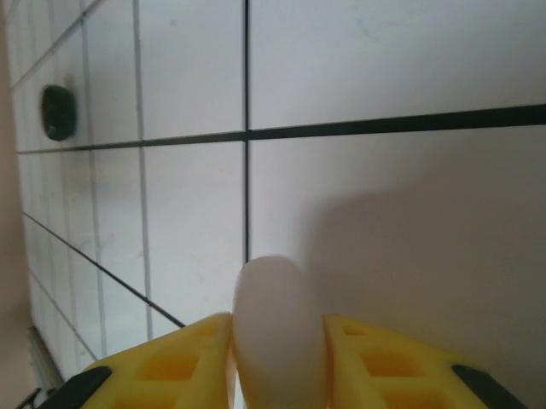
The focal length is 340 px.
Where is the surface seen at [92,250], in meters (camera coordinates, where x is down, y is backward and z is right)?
(0.037, -0.297, -0.160)

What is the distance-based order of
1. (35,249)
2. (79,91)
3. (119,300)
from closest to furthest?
1. (119,300)
2. (79,91)
3. (35,249)

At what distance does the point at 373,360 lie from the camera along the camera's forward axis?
2.78 inches

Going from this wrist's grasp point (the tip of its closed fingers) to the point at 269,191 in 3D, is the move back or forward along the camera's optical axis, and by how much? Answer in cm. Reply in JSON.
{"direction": "forward", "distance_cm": 3.2}

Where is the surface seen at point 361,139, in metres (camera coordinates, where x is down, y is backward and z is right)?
(-0.019, -0.095, 0.025)

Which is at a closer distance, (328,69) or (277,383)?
(277,383)

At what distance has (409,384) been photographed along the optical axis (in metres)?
0.058

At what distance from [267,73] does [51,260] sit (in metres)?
0.443

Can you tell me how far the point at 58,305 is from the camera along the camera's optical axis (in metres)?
0.431

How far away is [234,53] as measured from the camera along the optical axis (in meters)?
0.132

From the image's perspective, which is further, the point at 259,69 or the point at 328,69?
the point at 259,69

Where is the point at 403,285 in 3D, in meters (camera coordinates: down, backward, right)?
(0.021, -0.090, 0.035)

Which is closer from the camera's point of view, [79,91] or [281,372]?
[281,372]

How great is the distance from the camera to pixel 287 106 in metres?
0.114

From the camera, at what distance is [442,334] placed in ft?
0.275

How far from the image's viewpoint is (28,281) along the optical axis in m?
0.646

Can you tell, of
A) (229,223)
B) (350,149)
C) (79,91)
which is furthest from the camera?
(79,91)

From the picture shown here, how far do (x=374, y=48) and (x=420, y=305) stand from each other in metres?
0.069

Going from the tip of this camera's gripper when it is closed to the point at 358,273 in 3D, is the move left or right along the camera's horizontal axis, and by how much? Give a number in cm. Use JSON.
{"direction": "right", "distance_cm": 2.3}

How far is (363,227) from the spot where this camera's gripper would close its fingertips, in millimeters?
38

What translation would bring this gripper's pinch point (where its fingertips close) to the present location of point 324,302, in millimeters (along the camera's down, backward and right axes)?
(-3, -17, 15)

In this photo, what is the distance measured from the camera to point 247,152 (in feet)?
0.431

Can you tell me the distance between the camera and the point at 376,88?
9.1 centimetres

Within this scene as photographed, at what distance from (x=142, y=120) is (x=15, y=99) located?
0.482 m

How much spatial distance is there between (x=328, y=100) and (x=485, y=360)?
0.079 m

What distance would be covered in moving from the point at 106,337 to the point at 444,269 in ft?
0.975

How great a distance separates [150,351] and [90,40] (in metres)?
0.267
